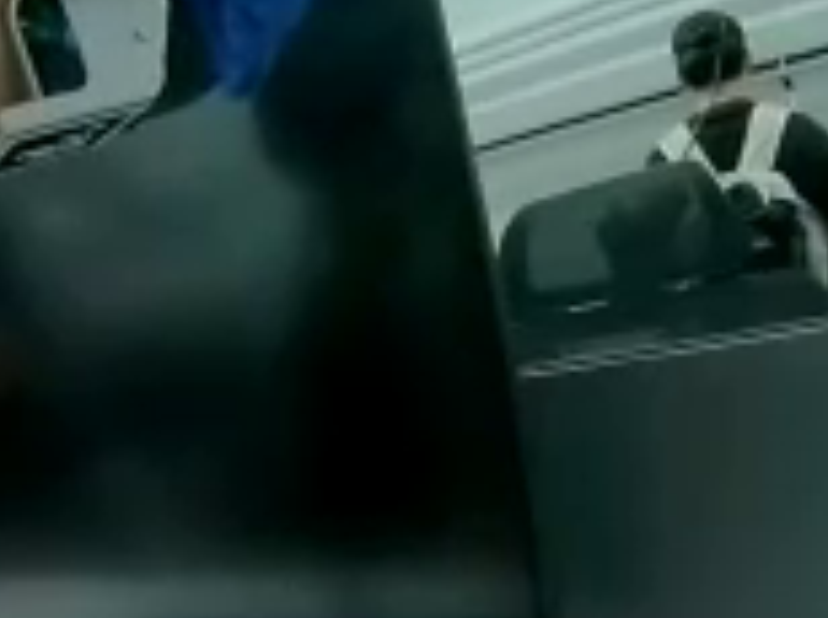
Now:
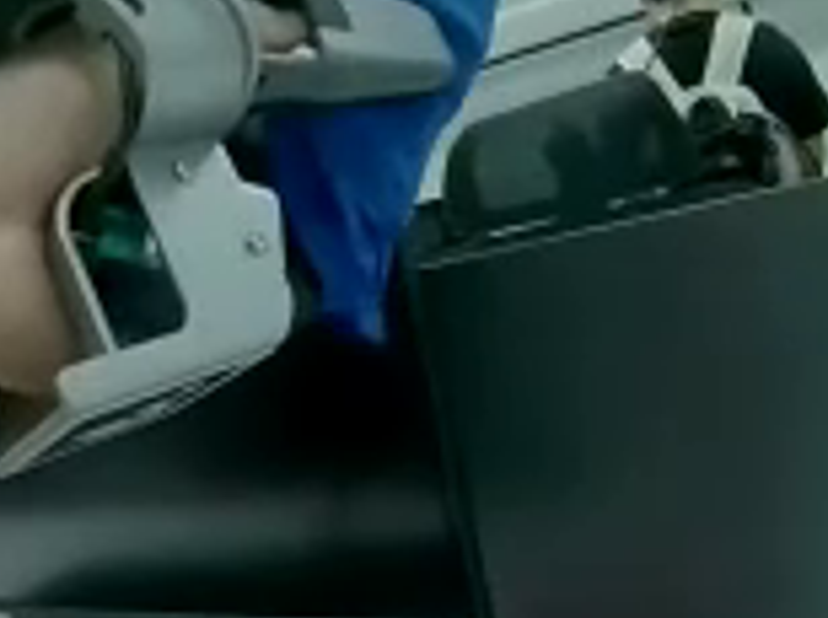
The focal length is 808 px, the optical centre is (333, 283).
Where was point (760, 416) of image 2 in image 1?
[824, 527]
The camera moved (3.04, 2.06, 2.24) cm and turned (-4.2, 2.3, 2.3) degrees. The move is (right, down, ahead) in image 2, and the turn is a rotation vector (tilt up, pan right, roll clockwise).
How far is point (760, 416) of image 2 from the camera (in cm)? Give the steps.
Match in image 1: (824, 527)
Lens distortion: too large to triangulate
Depth ≈ 31.6 cm
